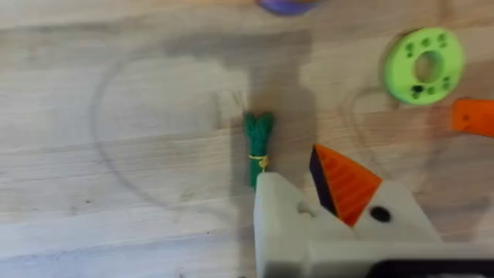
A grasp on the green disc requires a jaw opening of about 91 millimeters.
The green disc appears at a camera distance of 326 millimeters.
